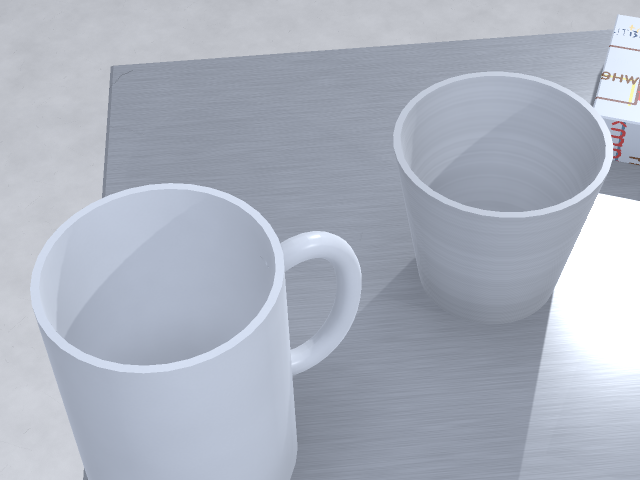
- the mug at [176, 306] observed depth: 467 mm
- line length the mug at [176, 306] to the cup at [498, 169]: 165 mm
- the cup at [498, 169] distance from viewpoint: 530 mm
